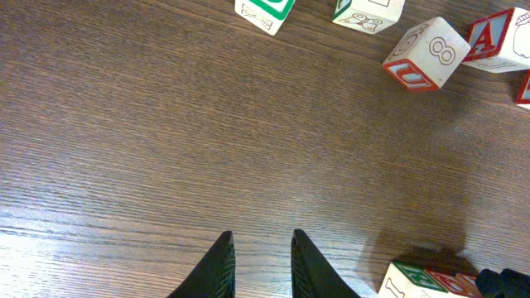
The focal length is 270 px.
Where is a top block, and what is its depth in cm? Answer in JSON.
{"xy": [367, 16], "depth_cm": 15.6}
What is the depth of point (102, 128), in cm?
17.2
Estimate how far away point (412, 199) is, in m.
0.207
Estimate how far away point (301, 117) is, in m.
0.187
